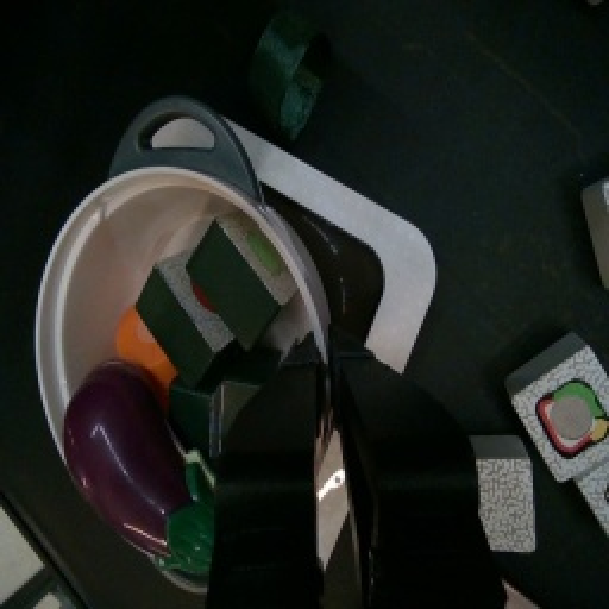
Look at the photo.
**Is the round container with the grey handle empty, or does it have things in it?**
It has several things in it, including a toy eggplant.

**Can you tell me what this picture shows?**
A black gripper reaches over a white pot holding a toy eggplant and other play food, with more toy sushi pieces on the dark surface nearby.

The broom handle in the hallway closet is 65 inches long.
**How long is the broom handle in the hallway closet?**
65 inches

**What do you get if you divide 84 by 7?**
12

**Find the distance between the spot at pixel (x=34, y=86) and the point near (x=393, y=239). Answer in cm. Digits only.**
27.0

